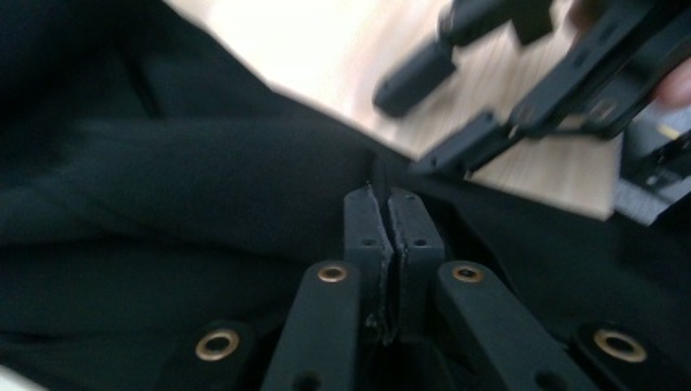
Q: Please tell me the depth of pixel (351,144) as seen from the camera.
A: 145 mm
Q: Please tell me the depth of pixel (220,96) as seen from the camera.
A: 178 mm
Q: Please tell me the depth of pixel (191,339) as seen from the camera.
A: 58 mm
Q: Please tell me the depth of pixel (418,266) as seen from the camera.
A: 77 mm
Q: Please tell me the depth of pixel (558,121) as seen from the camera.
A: 124 mm
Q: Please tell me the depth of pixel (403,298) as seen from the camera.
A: 79 mm
